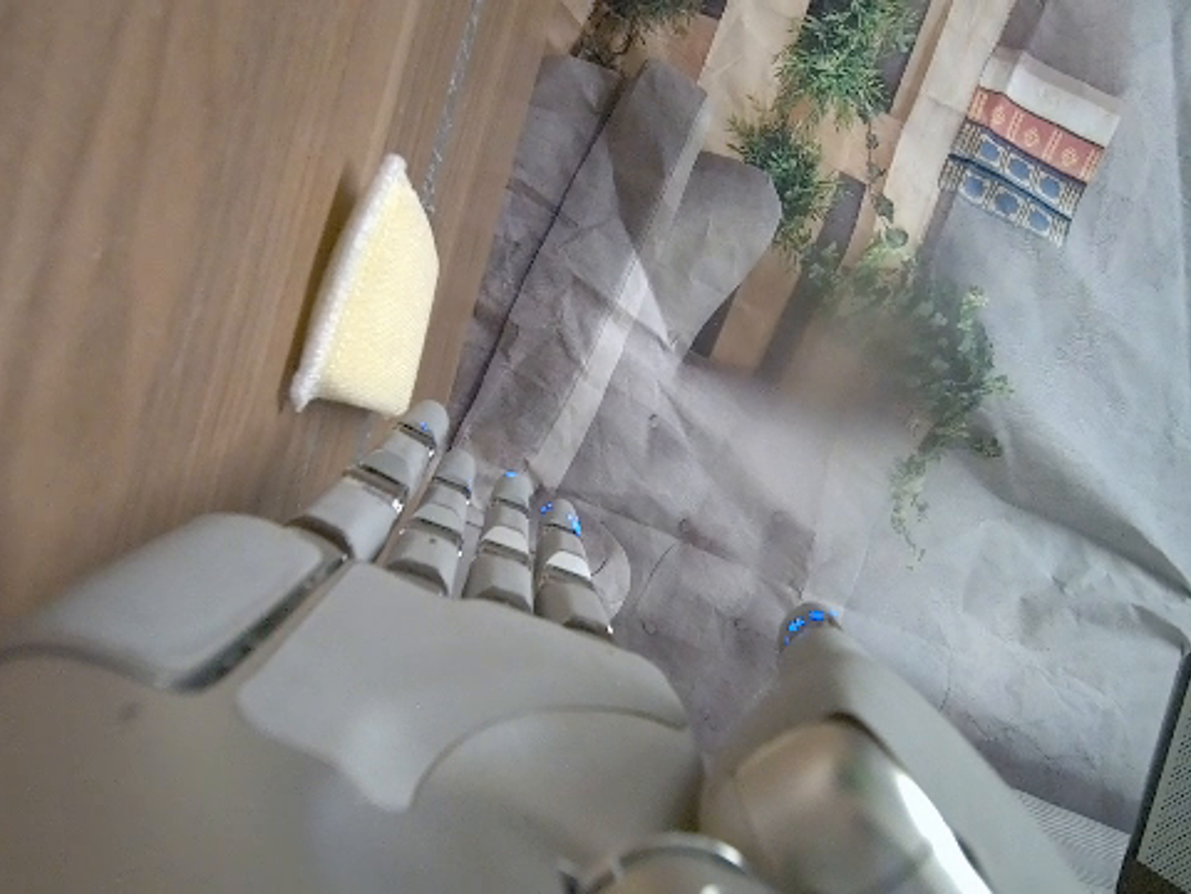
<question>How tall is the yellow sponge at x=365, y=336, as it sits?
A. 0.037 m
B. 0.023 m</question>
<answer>B</answer>
